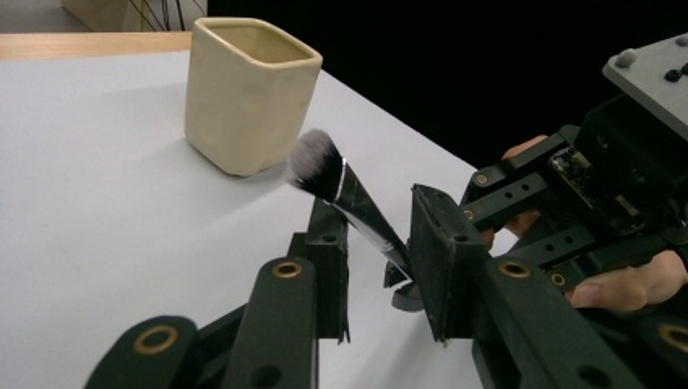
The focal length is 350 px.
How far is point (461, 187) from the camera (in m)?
0.441
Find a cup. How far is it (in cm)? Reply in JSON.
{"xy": [253, 67], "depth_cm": 23.8}
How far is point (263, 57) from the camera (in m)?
0.320
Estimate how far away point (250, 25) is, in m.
0.301
